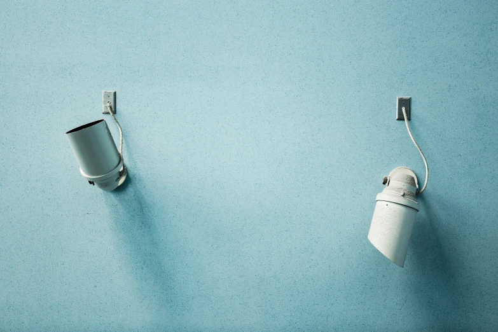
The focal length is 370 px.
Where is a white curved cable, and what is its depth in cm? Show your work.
Position in the image: (419, 151)
Edge pixels: (404, 107), (427, 186)
Apparent size = sqrt((427 - 404)^2 + (186 - 107)^2) = 82 px
Physical size ≈ 38.0 cm
Depth = focal length * physical size / apparent size = 370 * 38.0 / 82 = 171.5 cm
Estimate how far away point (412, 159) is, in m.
1.764
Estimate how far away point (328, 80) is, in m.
1.773
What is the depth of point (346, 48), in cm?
176.9
